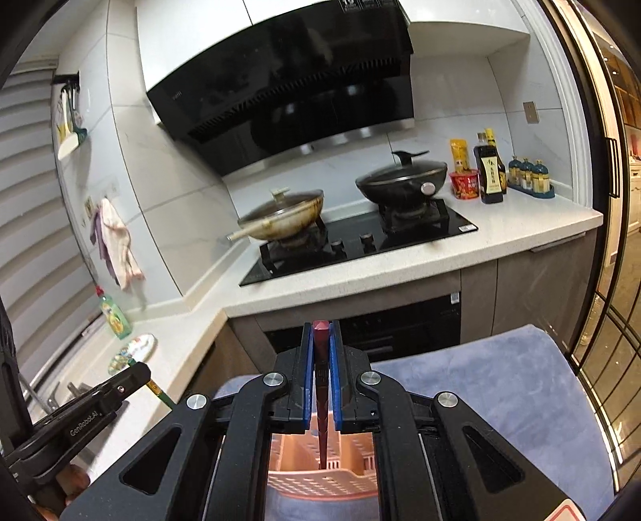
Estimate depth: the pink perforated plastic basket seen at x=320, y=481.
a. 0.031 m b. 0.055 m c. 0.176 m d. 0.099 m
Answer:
c.
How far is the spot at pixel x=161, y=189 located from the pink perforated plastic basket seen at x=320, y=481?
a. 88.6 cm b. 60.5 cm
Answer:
a.
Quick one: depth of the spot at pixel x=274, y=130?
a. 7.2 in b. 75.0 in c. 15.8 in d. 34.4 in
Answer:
d.
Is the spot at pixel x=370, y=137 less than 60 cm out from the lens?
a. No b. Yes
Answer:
a.
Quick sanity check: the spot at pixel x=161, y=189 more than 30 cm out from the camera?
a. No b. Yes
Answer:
b.
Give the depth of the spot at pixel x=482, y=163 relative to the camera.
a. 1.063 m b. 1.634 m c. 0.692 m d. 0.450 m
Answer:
c.
